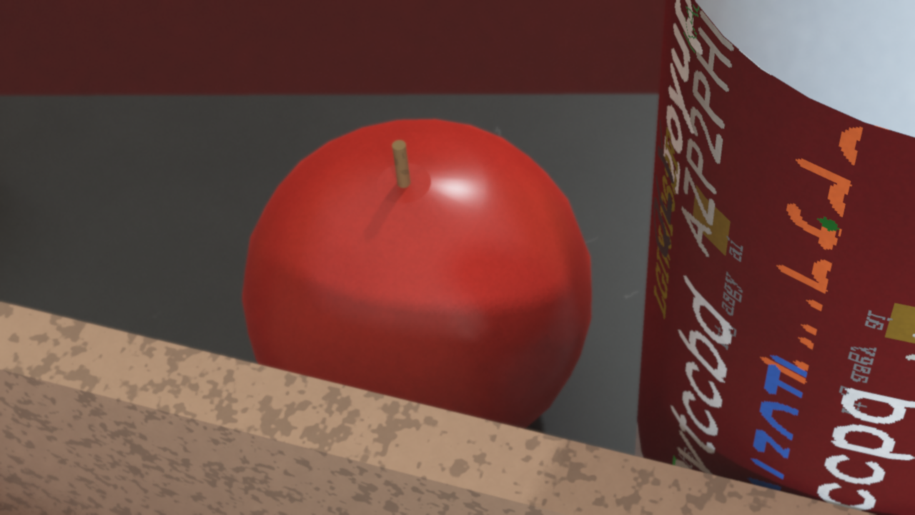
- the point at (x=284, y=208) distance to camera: 27.2 cm
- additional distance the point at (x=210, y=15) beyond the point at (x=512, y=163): 43.6 cm
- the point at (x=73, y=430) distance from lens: 24.0 cm
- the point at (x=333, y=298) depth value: 25.8 cm
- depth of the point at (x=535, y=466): 21.4 cm
